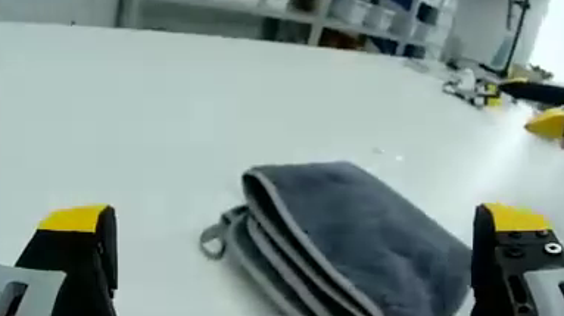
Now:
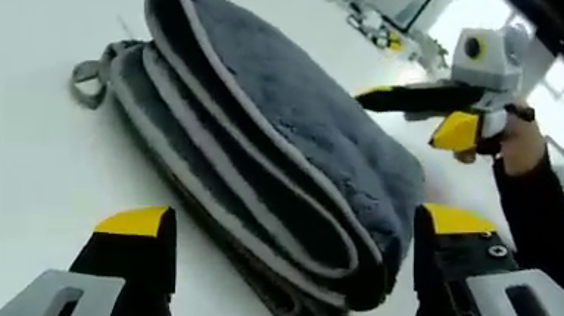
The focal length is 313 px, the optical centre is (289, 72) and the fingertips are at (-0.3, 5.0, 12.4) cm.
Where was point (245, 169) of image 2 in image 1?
[318, 295]
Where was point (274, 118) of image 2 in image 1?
[336, 260]
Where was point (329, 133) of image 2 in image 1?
[382, 259]
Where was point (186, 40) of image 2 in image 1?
[272, 213]
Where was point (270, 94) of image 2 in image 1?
[335, 243]
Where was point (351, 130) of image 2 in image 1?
[406, 248]
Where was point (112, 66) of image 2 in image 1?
[228, 231]
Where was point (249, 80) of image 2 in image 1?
[319, 235]
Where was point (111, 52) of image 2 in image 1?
[225, 219]
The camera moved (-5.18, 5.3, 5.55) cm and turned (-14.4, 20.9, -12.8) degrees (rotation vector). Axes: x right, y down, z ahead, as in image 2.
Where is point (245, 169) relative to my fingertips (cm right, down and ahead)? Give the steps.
Same point in image 1: (318, 295)
Lens distortion: large, but it mostly cancels out here
Corrected for the turn = (318, 295) rotated by (14.4, -20.9, 12.8) degrees = (167, 190)
Shift in x = 167 − 245 = -78 px
Pixels from centre = 167 − 289 = -122 px
Depth = (focal length × move right − pixels from centre × move ahead) ÷ shift = (313 × (-5.18) − (-122) × 5.55) ÷ (-78) = (-1621.34 − (-677.1)) ÷ (-78) = -944.24 ÷ (-78) = 12.1 cm
Right of the camera ≈ -1.8 cm
Down from the camera ≈ 3.9 cm
Offset = (right, down, depth) − fingertips = (-1.8, 3.9, 12.1) − (-0.3, 5.0, 12.4) = (-1.5, -1.1, -0.3) cm
Would closing now pinch that exact spot? maybe
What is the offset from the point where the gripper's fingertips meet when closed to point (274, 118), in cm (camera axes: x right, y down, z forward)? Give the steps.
Same point in image 1: (336, 260)
Lens distortion: large, but it mostly cancels out here
Corrected for the turn = (336, 260) rotated by (14.4, -20.9, 12.8) degrees = (190, 162)
Shift in x = 190 − 274 = -84 px
Pixels from centre = 190 − 289 = -99 px
Depth = (focal length × move right − pixels from centre × move ahead) ÷ shift = (313 × (-5.18) − (-99) × 5.55) ÷ (-84) = (-1621.34 − (-549.45)) ÷ (-84) = -1071.89 ÷ (-84) = 12.8 cm
Right of the camera = (x − centre x) × depth ÷ focal length = (274 − 289) × 12.8 ÷ 313 = -0.6 cm
Down from the camera = (y − centre y) × depth ÷ focal length = (118 − 72) × 12.8 ÷ 313 = 1.9 cm
Offset = (right, down, depth) − fingertips = (-0.6, 1.9, 12.8) − (-0.3, 5.0, 12.4) = (-0.3, -3.1, 0.4) cm
Would closing now pinch that exact spot? no
